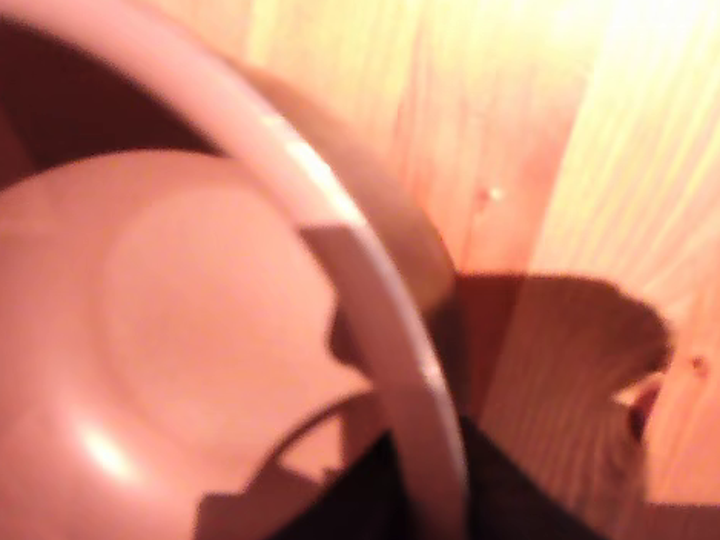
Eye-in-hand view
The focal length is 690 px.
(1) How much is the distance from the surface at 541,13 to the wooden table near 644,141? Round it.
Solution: 4 cm
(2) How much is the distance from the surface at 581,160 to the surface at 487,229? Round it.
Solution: 3 cm
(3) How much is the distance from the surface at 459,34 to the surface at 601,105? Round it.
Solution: 4 cm
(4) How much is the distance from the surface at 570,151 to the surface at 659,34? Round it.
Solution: 3 cm
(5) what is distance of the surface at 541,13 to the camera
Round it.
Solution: 17 cm
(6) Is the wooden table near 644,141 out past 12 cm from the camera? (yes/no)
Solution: yes
